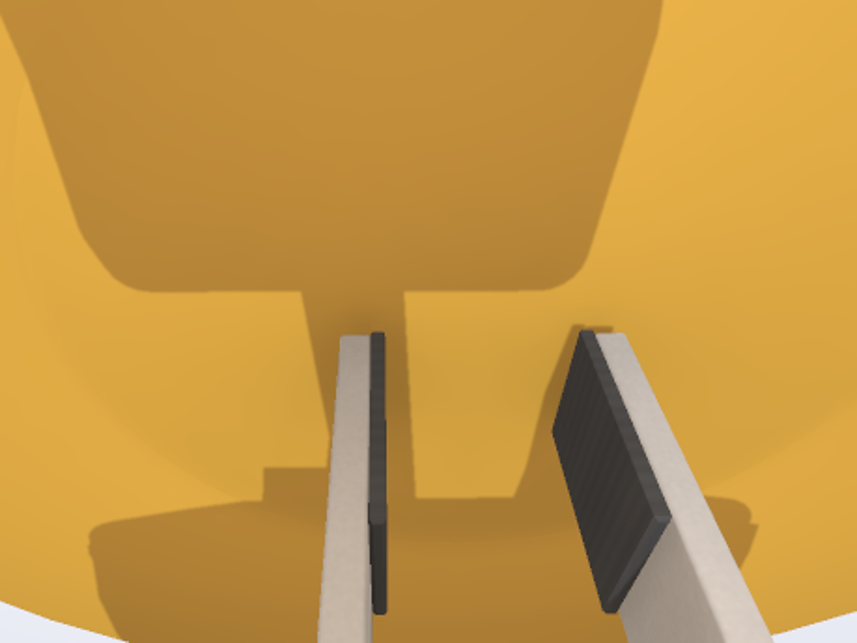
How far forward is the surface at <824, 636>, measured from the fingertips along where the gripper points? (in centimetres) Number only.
0.8
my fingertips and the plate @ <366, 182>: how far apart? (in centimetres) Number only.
3.8
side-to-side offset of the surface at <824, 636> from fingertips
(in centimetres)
11.9 right
